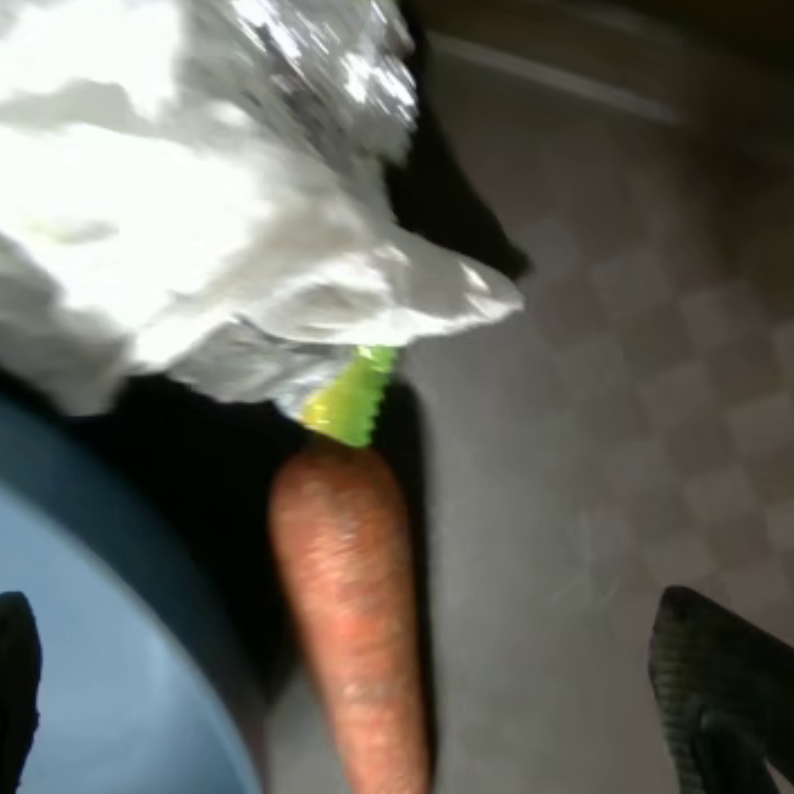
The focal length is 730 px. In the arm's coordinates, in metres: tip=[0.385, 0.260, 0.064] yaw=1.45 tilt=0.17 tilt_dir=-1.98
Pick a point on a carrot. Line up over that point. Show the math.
Carrot: pixel (338, 504)
Spot straight below the gripper: (371, 471)
Offset right in the image ≈ -0.005 m
Offset up in the image ≈ -0.005 m
Image right, in the arm's axes = (cos(yaw), sin(yaw)) = (cos(1.45), sin(1.45)) = (0.121, 0.993)
Image up, in the arm's axes = (-sin(yaw), cos(yaw)) = (-0.993, 0.121)
Move = offset right × image right + offset up × image up = -0.005 × (0.121, 0.993) + (-0.005) × (-0.993, 0.121) = (0.004, -0.006) m
New position = tip + move = (0.385, 0.260) + (0.004, -0.006) = (0.389, 0.254) m
Length of the move = √(0.004² + (-0.006)²) = 0.007 m
Lined up before the move (within 0.02 m)? 0.007 < 0.02, so yes
